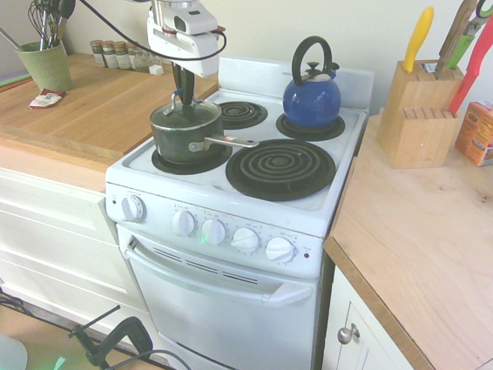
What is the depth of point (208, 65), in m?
0.616
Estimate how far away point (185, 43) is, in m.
0.625
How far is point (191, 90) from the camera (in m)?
0.718
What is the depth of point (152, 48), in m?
0.715
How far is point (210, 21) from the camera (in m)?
0.594
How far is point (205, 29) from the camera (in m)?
0.591
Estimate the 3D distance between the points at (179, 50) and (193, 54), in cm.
4.6
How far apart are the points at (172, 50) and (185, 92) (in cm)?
8.8
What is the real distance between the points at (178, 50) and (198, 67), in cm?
6.5
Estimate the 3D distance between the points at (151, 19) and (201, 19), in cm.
14.9
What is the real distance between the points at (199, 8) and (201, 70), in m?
0.110
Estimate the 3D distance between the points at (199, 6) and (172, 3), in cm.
5.2
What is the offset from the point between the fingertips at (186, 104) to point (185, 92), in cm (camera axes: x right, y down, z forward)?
0.7, -1.8, -3.2
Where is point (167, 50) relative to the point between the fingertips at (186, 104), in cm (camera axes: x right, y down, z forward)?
-1.9, -9.6, -6.9
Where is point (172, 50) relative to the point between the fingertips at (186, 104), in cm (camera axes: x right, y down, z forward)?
-0.8, -9.1, -8.0
